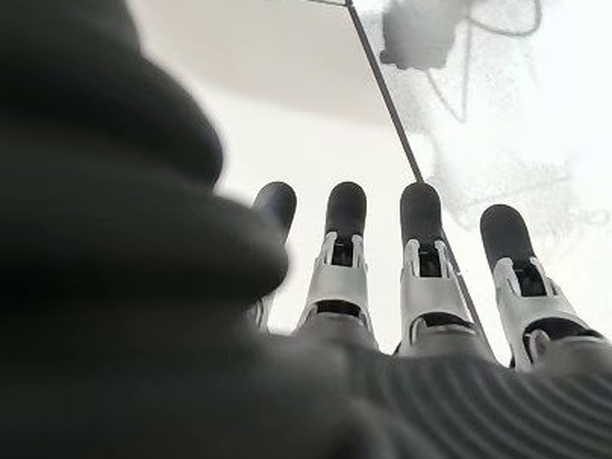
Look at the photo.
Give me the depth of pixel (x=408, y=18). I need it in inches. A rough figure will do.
22 inches

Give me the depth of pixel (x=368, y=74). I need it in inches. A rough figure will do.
20 inches

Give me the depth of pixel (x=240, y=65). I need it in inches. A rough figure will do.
12 inches

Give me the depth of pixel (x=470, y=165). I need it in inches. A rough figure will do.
23 inches

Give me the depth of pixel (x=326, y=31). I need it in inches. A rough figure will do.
17 inches

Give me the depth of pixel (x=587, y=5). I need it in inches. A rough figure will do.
19 inches

